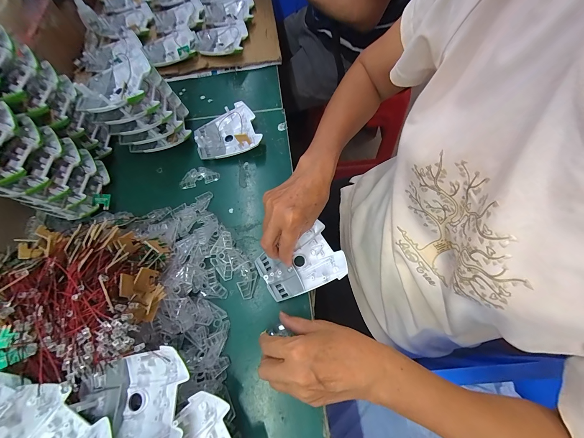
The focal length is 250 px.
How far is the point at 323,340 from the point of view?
250mm

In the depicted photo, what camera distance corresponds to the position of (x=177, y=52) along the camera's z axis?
1.713ft

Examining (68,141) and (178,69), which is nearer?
(68,141)

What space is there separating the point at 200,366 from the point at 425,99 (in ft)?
1.29

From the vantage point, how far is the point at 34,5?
0.50 m

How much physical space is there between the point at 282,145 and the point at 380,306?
316 mm

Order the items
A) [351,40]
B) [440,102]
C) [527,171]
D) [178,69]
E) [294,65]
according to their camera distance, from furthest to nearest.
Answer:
[294,65] → [351,40] → [178,69] → [440,102] → [527,171]

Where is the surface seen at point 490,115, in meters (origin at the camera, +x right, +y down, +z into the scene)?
(0.159, -0.083, 0.201)

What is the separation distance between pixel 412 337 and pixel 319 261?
191 millimetres

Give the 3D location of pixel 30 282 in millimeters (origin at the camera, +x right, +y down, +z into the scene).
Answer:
(-266, 65, 256)

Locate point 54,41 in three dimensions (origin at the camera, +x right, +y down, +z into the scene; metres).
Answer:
(-0.477, -0.357, 0.507)

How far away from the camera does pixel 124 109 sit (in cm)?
36.4

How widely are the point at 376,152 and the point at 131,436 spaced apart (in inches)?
40.35

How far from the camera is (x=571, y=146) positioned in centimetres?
15.6

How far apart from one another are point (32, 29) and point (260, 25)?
440 millimetres

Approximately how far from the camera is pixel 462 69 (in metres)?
0.23

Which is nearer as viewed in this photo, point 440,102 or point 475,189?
point 475,189

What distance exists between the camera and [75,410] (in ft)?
0.77

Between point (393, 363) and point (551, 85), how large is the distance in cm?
24.3

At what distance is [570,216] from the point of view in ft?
0.55

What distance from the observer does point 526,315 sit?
0.679 feet

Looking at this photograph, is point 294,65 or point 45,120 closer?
point 45,120

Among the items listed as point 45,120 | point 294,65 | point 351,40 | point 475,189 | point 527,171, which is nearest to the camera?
point 527,171
